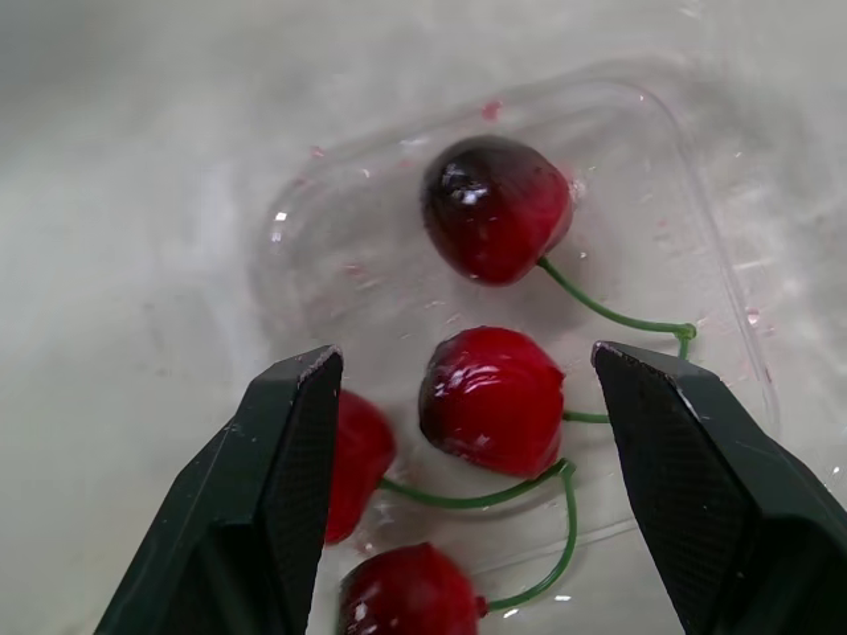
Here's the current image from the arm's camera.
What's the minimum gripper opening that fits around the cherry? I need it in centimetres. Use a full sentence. From the image, the width of the cherry is estimated at 2.9 centimeters.
